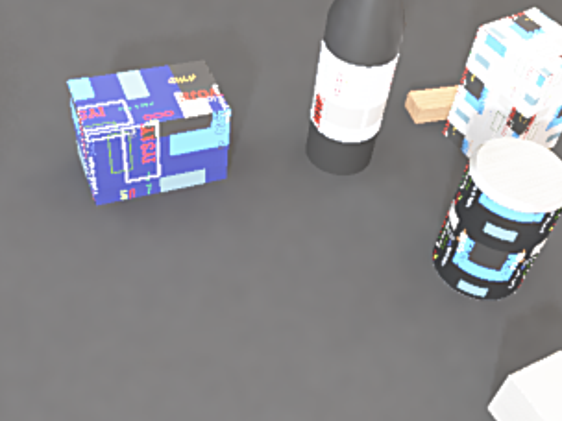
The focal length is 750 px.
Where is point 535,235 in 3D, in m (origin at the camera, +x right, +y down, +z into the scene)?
(0.178, 0.018, 0.519)

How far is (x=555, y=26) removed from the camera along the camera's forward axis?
63.5cm

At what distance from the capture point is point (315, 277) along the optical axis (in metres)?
0.578

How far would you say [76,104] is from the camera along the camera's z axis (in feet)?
1.870

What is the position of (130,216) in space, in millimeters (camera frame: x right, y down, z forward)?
(-121, 6, 602)

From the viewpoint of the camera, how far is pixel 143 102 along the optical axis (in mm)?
579

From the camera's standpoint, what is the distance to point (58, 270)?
55.9 centimetres

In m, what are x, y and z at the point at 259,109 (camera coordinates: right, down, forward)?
(-0.020, -0.094, 0.707)

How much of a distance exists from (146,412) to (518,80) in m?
0.388

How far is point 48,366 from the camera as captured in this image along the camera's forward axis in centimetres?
50.4

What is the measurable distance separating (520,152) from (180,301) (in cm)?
26.9

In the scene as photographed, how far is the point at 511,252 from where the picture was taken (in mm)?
529

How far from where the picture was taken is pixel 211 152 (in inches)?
24.06

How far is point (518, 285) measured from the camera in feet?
1.886
